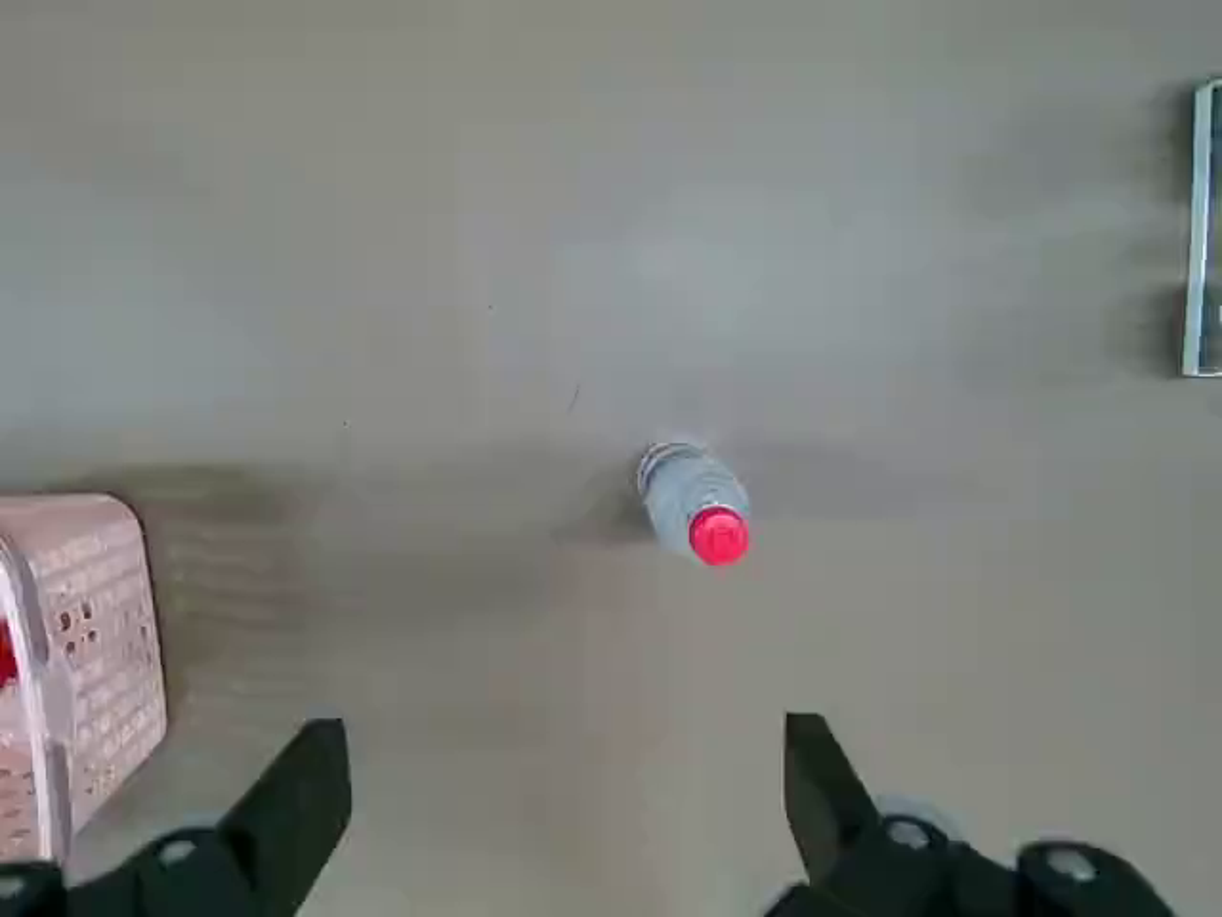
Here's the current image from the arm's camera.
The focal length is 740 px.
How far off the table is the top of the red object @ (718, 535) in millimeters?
199

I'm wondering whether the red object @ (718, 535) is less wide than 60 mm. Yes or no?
yes

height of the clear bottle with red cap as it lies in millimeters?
198

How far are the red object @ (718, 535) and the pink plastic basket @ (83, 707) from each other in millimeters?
460

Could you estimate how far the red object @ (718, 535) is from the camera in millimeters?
424

